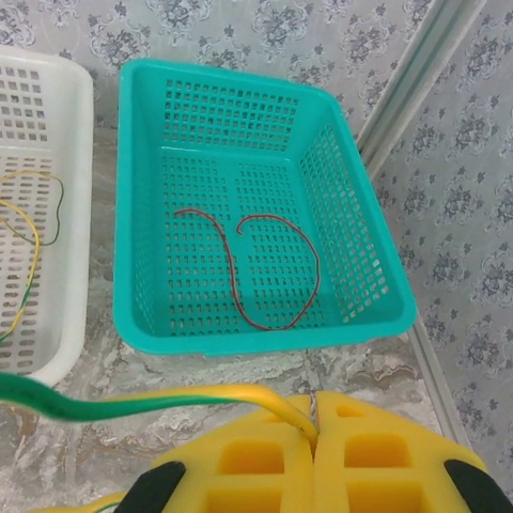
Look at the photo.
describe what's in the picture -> a yellow gripper holds a striped wire near two plastic baskets with wires in them, on a marbled surface next to patterned walls.
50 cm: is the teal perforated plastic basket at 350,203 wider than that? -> No.
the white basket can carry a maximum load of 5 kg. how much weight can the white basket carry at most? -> it can carry up to 5 kg.
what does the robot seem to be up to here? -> it looks like it's sorting wires into baskets by color.
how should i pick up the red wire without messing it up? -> pinch it gently near the middle and lift slowly so it doesn't kink or snag in the holes.
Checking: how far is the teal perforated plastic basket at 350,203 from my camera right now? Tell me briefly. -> 49 cm.
